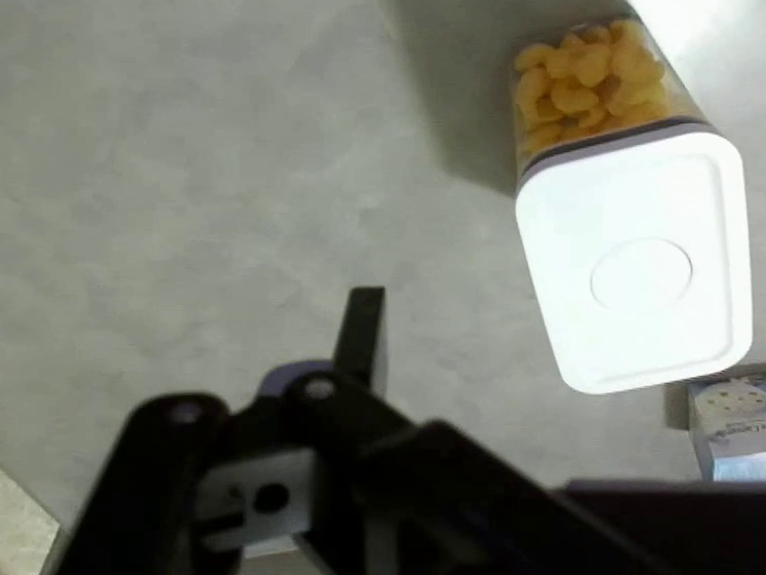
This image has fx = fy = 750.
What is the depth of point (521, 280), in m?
0.600
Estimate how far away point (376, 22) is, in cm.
46.4
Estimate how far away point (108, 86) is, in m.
0.488
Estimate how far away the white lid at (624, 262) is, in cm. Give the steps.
Physical size ≈ 10.7 cm
Endpoints: (533, 282), (748, 237)
Size in the image = sqrt((748 - 533)^2 + (282 - 237)^2) = 220 px
Depth = focal length * physical size / size in the image = 750 * 10.7 / 220 = 36.5 cm
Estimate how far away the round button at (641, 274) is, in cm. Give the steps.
Physical size ≈ 5.1 cm
Endpoints: (592, 274), (691, 274)
Size in the image = 691 - 592 = 99 px
Depth = focal length * physical size / size in the image = 750 * 5.1 / 99 = 38.6 cm
